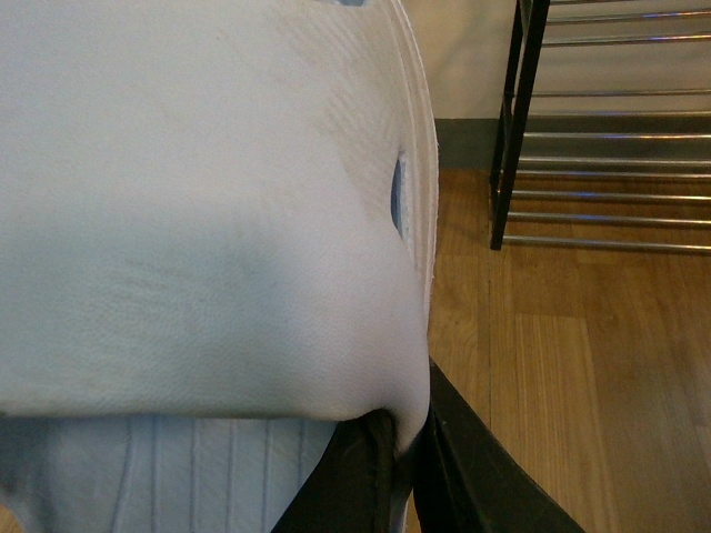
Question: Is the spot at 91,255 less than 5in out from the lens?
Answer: yes

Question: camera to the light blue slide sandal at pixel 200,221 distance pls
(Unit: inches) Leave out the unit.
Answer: 2.5

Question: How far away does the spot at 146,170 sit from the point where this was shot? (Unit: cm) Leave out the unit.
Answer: 6.4

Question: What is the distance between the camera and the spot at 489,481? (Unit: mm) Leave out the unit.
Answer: 64

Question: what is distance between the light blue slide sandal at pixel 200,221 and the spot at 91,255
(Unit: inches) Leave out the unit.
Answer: 0.6

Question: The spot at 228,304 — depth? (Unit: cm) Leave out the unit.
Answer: 6.3

